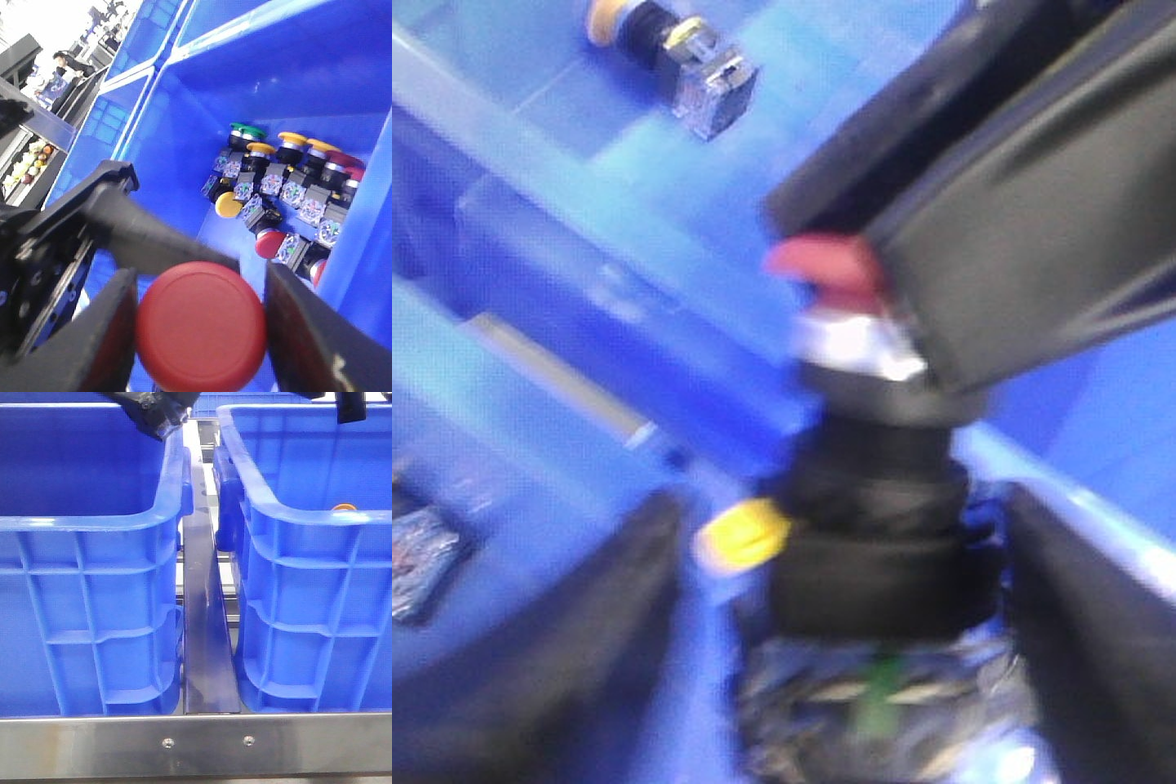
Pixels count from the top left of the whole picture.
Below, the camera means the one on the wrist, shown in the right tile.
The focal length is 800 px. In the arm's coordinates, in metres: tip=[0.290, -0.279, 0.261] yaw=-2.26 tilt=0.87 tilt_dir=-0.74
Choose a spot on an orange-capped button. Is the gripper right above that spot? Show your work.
Orange-capped button: at (660, 33)
Spot straight below the gripper: (829, 588)
Gap right in the image ≈ -0.070 m
Gap up in the image ≈ 0.285 m
Image right, in the arm's axes = (cos(yaw), sin(yaw)) = (cos(-2.26), sin(-2.26)) = (-0.636, -0.772)
Image up, in the arm's axes = (-sin(yaw), cos(yaw)) = (0.772, -0.636)
Move = gap right · image right + gap up · image up = -0.070 · (-0.636, -0.772) + 0.285 · (0.772, -0.636) = (0.265, -0.127) m
Target = tip + move = (0.290, -0.279) + (0.265, -0.127) = (0.555, -0.406) m
Distance to move = √(0.265² + (-0.127)²) = 0.294 m
Lined up (within 0.02 m)? 0.294 ≥ 0.02, so no
